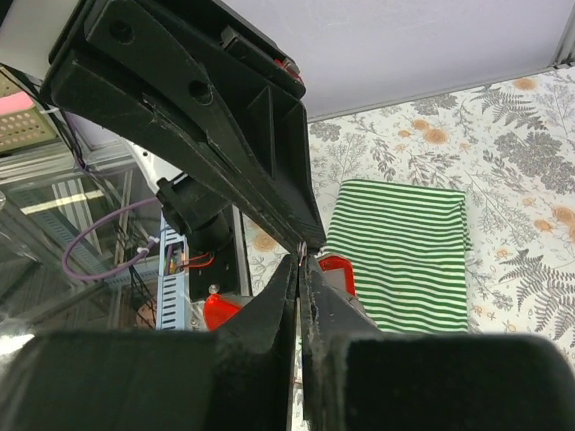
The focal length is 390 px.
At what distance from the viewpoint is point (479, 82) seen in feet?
2.654

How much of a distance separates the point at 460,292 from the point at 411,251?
83mm

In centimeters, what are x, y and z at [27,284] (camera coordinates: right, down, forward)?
(-40.1, 10.7, 61.4)

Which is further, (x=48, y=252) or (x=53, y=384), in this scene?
(x=48, y=252)

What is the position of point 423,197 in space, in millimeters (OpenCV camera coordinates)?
(203, -27, 576)

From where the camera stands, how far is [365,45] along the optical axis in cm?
72.9

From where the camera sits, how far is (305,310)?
9.3 cm

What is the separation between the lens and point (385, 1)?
0.672m

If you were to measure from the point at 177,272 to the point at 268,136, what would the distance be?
0.449 meters

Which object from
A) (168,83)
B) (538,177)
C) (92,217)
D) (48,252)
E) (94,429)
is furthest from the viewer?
(92,217)

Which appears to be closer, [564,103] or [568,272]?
[568,272]

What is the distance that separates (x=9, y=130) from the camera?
80.8cm

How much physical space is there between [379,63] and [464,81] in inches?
8.23

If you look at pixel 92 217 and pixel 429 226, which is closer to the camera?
pixel 429 226

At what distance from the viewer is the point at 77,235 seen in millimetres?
674

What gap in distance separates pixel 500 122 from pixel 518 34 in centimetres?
22.4

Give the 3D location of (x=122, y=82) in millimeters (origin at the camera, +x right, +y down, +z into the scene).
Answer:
(-63, -51, 151)

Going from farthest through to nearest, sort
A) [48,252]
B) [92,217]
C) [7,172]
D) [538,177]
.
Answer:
[7,172], [92,217], [48,252], [538,177]

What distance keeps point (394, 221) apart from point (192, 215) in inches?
11.18

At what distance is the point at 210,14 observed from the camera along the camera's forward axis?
0.546 feet

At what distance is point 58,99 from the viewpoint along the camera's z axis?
14.9 centimetres

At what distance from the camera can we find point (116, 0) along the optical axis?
0.130 metres

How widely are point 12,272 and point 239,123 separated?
630 mm
